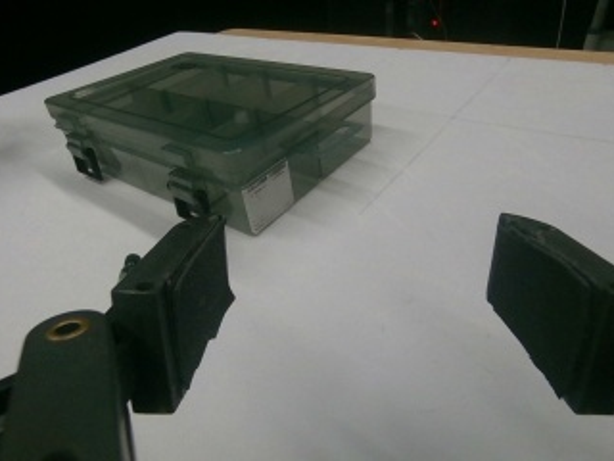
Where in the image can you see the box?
(212, 120)

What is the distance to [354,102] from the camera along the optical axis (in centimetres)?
25.9

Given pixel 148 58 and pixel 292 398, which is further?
pixel 148 58

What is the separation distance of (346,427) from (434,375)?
0.038m

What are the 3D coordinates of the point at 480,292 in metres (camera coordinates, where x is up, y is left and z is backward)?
(-0.027, -0.076, -0.178)

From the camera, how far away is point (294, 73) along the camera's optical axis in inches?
12.06

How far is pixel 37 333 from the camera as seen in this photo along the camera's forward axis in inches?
2.62

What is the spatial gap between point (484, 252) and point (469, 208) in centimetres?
3.6

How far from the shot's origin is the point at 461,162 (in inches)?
10.31

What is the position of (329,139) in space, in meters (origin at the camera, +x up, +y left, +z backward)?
(0.055, -0.014, -0.251)

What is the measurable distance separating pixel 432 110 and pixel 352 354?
0.768 feet

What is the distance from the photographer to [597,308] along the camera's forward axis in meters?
0.067

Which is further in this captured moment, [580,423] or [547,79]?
[547,79]

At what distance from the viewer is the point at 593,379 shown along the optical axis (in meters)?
0.070

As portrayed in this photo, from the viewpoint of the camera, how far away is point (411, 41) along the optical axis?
0.495 m

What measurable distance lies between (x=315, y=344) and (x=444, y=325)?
53 millimetres

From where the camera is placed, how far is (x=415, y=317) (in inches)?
6.79

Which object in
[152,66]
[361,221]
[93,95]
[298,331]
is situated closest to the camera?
[298,331]
